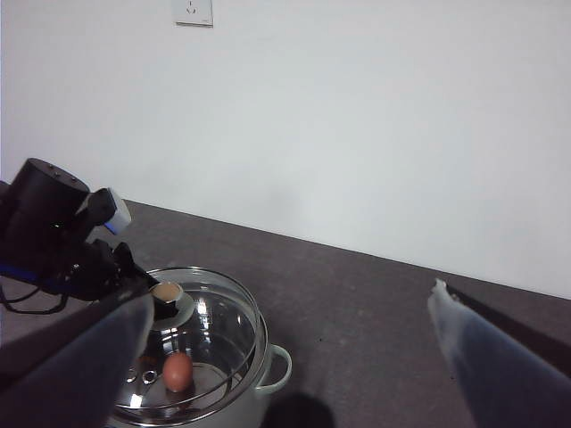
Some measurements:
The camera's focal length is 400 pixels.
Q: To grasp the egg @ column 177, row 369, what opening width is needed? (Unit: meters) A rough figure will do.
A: It's about 0.04 meters across.
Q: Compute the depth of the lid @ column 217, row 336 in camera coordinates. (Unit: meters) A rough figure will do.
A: 0.62 meters.
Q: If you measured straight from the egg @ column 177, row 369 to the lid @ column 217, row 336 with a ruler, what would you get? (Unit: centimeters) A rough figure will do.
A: Around 10 centimeters.
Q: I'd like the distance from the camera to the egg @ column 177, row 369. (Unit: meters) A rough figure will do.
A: It's about 0.53 meters away.
